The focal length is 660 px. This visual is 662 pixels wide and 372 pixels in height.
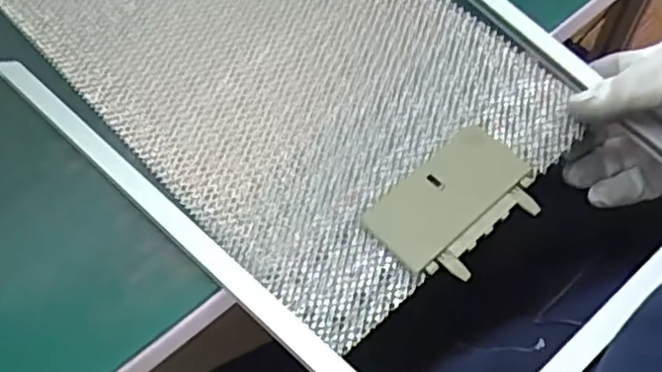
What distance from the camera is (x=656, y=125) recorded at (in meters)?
0.342

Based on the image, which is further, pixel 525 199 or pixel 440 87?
pixel 440 87

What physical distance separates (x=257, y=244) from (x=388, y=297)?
68mm

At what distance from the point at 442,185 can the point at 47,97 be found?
0.221 meters

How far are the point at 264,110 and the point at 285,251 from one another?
0.085 meters

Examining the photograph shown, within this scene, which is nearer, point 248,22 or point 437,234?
point 437,234

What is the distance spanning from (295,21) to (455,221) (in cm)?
16.1

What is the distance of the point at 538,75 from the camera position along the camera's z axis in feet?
1.222

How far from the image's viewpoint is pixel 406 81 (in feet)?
1.216

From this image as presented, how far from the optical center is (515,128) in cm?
35.5

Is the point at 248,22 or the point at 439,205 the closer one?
the point at 439,205

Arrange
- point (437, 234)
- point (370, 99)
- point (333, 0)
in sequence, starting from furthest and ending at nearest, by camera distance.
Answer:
point (333, 0)
point (370, 99)
point (437, 234)

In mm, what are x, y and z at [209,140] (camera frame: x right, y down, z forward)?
(-64, -24, 350)

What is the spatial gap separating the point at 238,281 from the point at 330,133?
9.8 centimetres

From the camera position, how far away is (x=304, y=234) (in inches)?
12.76

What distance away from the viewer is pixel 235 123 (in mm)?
356

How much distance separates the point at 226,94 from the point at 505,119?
0.504 ft

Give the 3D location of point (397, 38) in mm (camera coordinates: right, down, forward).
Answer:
(39, -87, 388)

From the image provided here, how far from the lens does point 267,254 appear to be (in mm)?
318

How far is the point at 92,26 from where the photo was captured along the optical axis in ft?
1.304

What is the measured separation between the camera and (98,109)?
0.365 m

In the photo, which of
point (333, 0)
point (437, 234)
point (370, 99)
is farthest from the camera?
point (333, 0)

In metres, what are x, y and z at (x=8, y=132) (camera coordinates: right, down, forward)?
(-0.185, -0.031, 0.378)
